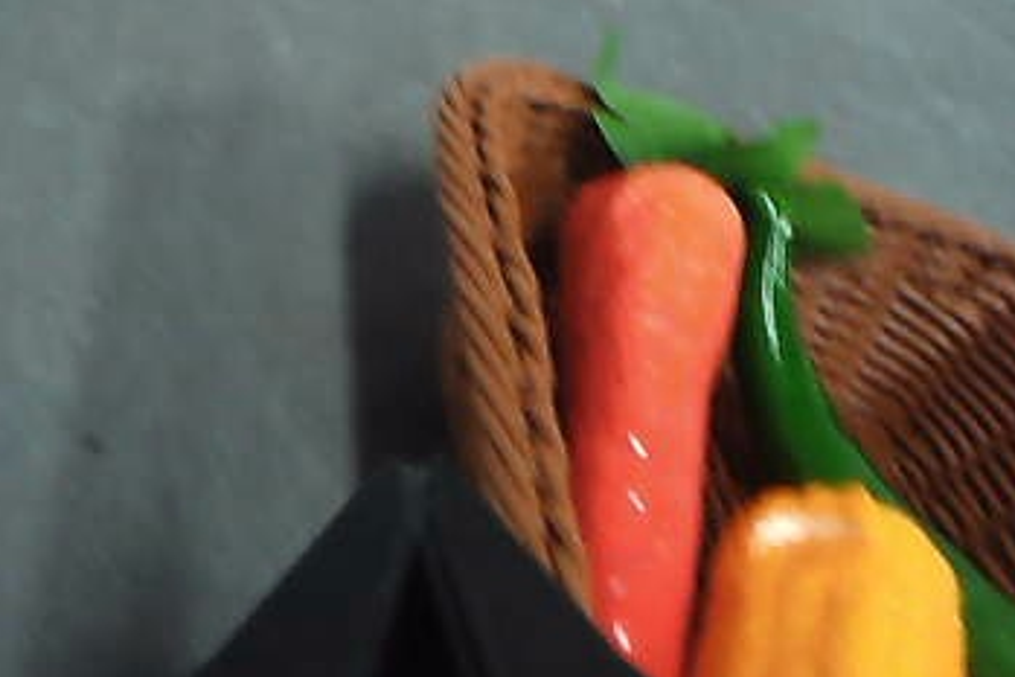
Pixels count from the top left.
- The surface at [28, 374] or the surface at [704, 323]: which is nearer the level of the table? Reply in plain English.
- It's the surface at [28, 374].
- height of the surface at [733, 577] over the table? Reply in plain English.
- It's 0.04 m up.
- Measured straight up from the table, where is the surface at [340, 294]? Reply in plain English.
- Its height is 0.00 m.
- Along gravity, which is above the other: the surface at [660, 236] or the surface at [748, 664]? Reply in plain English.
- The surface at [660, 236] is higher.
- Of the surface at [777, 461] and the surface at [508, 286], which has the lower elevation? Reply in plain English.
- The surface at [777, 461] is lower.
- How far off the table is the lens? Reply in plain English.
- It's 0.21 m up.
